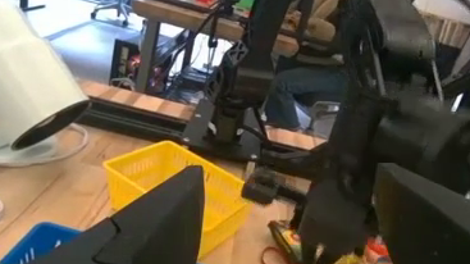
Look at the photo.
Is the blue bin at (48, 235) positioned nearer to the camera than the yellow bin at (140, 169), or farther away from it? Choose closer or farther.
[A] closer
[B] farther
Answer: A
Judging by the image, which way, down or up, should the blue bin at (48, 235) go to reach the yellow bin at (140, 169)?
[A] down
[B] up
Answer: B
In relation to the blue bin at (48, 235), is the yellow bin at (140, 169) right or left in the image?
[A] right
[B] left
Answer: A
